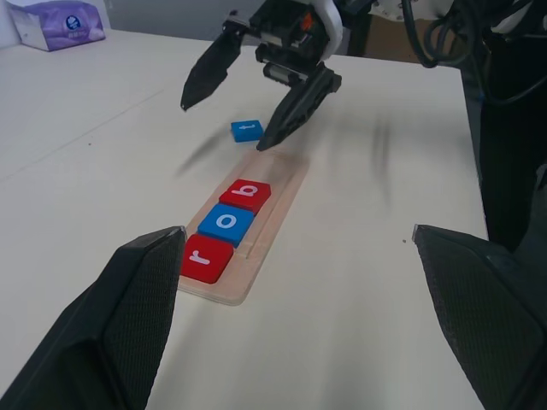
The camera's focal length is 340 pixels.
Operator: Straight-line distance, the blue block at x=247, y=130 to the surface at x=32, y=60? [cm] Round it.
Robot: 48 centimeters.
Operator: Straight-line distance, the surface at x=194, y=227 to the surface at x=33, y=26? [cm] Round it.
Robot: 62 centimeters.
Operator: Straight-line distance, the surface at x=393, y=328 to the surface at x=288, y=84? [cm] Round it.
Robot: 19 centimeters.
